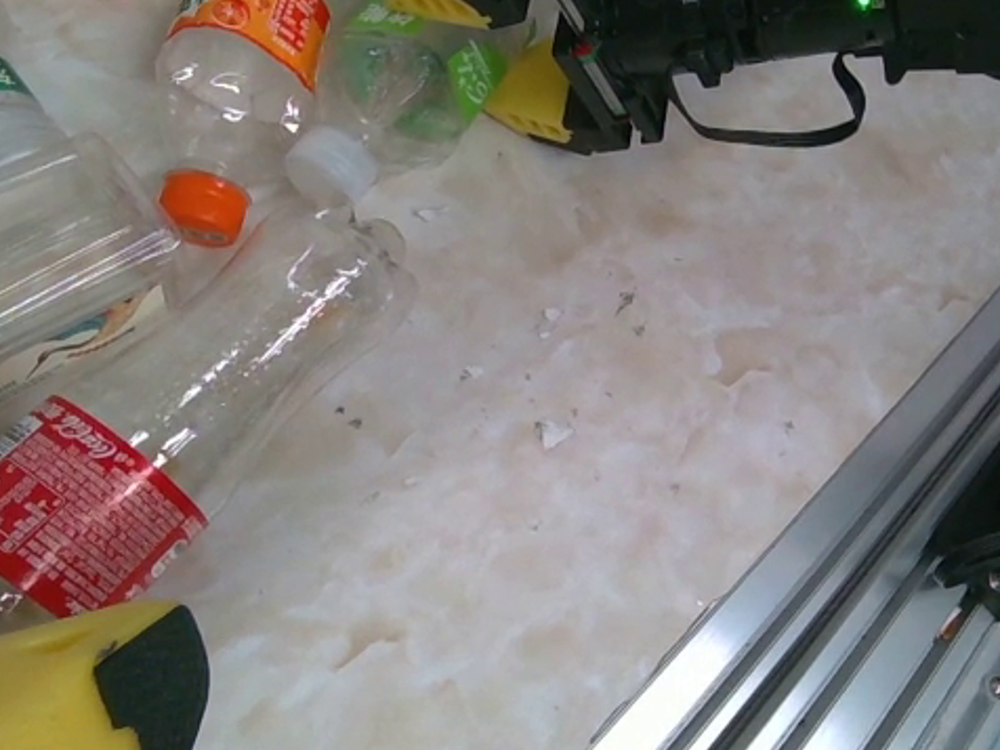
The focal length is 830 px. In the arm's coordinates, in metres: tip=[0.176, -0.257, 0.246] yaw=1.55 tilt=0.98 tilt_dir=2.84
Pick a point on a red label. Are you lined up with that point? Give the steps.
Red label: at (61, 509)
Going straight down, the gripper lands at: (355, 722)
Gap right in the image ≈ -0.094 m
Gap up in the image ≈ 0.050 m
Image right, in the arm's axes = (cos(yaw), sin(yaw)) = (cos(1.55), sin(1.55)) = (0.021, 1.000)
Image up, in the arm's axes = (-sin(yaw), cos(yaw)) = (-1.000, 0.021)
Move = gap right × image right + gap up × image up = -0.094 × (0.021, 1.000) + 0.050 × (-1.000, 0.021) = (-0.052, -0.093) m
New position = tip + move = (0.176, -0.257) + (-0.052, -0.093) = (0.124, -0.350) m
Length of the move = √((-0.052)² + (-0.093)²) = 0.107 m
Lined up (within 0.02 m)? 0.107 ≥ 0.02, so no
